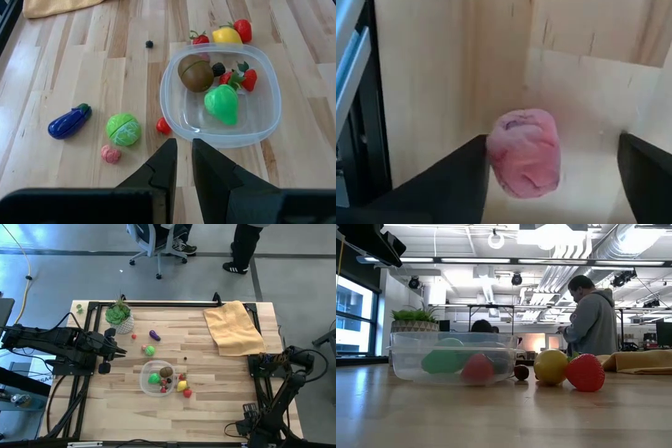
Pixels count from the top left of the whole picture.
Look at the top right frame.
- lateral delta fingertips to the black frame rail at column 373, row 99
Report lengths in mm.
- left by 67 millimeters
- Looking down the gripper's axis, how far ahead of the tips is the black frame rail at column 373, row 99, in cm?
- approximately 0.6 centimeters
